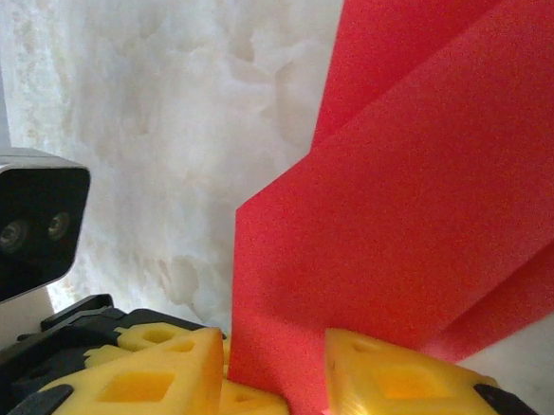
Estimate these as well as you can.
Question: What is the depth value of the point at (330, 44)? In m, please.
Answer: ~0.095 m

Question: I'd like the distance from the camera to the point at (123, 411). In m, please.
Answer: ~0.057 m

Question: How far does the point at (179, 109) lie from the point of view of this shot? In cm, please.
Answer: ~15.6 cm

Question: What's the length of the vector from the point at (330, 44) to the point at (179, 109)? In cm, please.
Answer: ~8.2 cm

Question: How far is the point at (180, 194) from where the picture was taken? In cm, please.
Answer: ~16.5 cm

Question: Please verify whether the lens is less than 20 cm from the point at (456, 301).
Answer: yes

